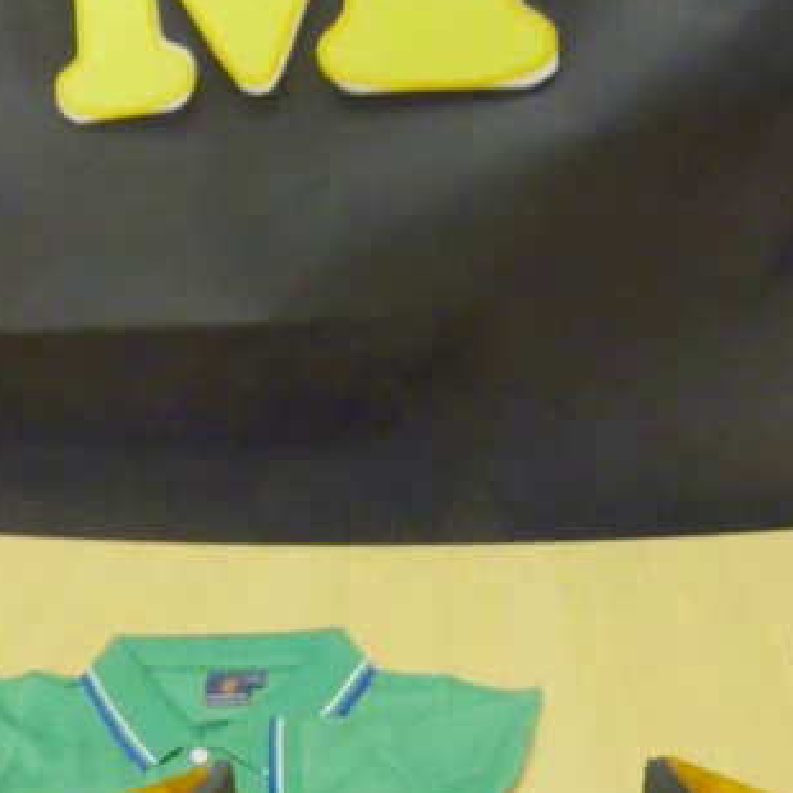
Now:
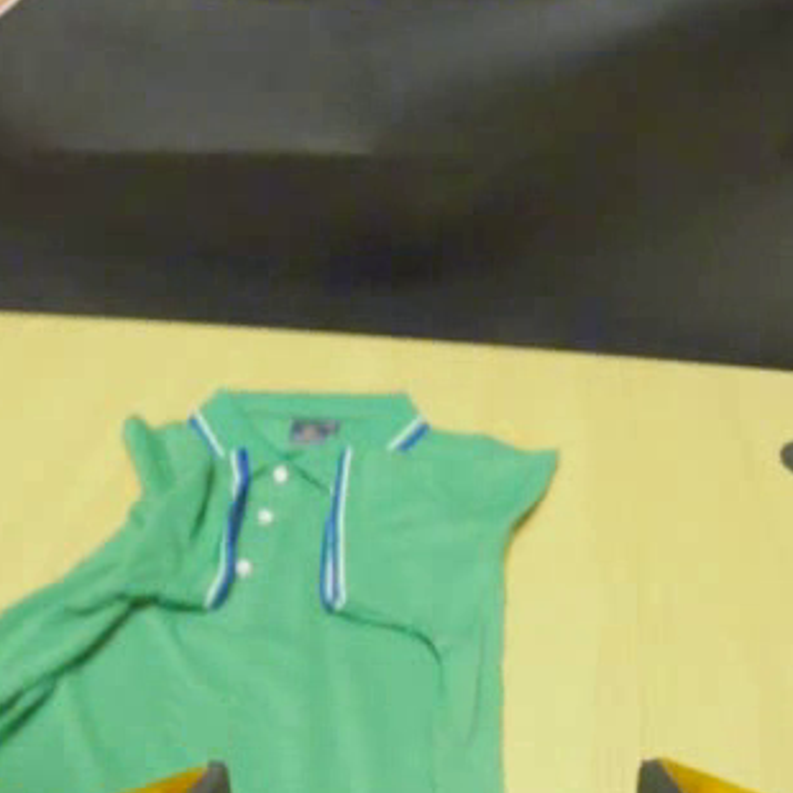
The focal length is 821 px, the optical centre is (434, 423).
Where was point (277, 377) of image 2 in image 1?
[187, 611]
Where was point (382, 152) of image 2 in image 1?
[282, 315]
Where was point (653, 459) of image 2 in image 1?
[660, 678]
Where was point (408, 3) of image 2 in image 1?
[300, 124]
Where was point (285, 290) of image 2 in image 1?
[187, 483]
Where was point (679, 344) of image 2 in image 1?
[661, 508]
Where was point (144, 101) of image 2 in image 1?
out of view
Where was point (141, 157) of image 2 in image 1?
[0, 334]
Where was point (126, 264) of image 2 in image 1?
[2, 459]
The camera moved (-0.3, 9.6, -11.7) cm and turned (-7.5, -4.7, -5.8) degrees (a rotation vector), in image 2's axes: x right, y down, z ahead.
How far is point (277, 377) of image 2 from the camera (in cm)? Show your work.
Match in image 1: (187, 611)
Lens distortion: too large to triangulate
Depth by eye ≈ 67.2 cm
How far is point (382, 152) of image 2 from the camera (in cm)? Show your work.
Match in image 1: (282, 315)
Lens distortion: too large to triangulate
Depth by eye ≈ 65.7 cm
